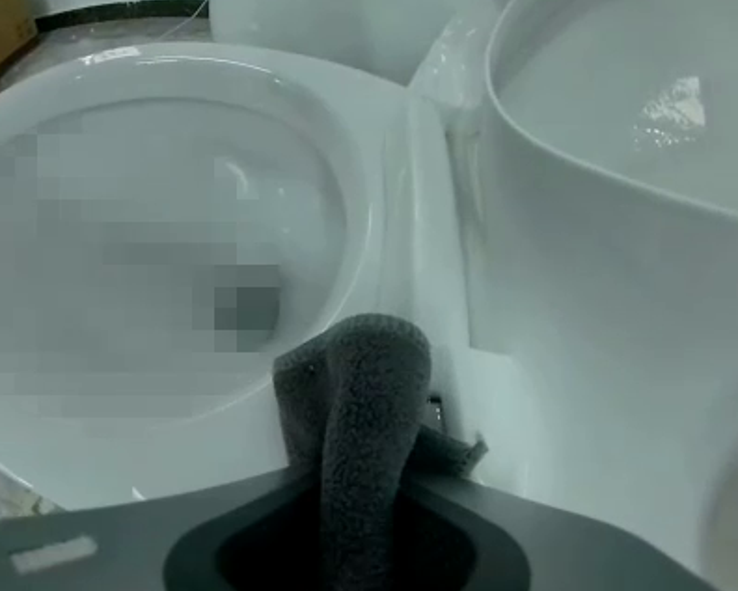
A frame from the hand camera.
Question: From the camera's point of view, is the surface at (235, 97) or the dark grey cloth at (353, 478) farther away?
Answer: The surface at (235, 97)

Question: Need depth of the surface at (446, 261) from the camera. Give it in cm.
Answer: Around 12.5 cm

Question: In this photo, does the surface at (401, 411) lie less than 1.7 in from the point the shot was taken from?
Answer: Nope

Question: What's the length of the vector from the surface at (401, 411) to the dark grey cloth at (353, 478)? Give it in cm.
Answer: Around 2.7 cm

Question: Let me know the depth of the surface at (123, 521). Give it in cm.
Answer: Around 4.2 cm

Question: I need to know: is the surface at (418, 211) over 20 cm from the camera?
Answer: Nope

